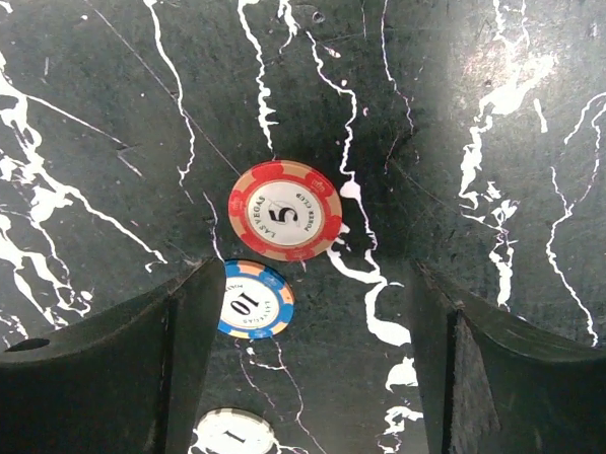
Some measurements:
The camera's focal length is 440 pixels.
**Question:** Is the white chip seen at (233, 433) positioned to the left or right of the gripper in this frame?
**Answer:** Left.

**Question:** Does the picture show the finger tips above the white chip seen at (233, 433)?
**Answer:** Yes.

